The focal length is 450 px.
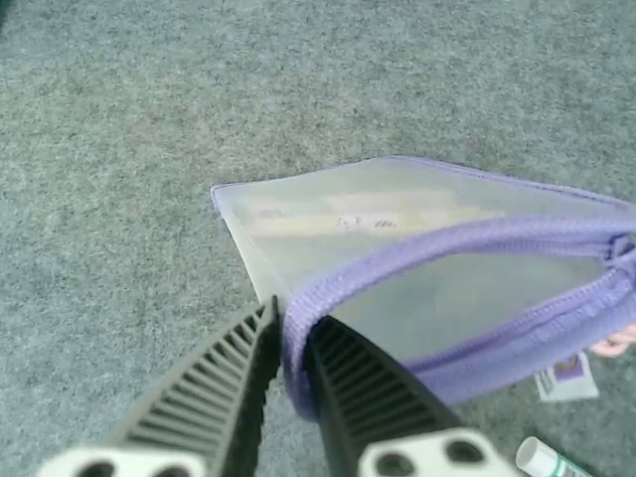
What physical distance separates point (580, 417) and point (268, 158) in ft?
0.853

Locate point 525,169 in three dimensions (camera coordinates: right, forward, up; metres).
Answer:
(0.149, 0.321, 0.049)

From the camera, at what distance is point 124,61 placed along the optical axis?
1.110 ft

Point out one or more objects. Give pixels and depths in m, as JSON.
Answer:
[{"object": "pouch", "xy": [416, 257], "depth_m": 0.119}]

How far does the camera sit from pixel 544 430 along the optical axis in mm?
272

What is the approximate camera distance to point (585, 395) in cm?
27.7

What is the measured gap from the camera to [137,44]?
1.124 ft

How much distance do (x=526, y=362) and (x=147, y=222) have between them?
0.802 ft

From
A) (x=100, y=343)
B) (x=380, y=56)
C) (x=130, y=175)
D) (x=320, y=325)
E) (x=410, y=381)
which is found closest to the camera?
(x=410, y=381)

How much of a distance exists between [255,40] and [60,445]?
304 mm

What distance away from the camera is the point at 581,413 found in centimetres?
27.5

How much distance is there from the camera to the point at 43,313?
11.15 inches

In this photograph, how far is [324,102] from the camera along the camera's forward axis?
0.333 m

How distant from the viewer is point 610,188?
31.9 centimetres

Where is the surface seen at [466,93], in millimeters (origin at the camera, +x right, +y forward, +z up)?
(113, 338, 108)

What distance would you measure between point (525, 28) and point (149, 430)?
0.394m

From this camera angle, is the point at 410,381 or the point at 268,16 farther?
the point at 268,16

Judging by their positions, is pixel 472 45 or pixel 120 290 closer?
pixel 120 290
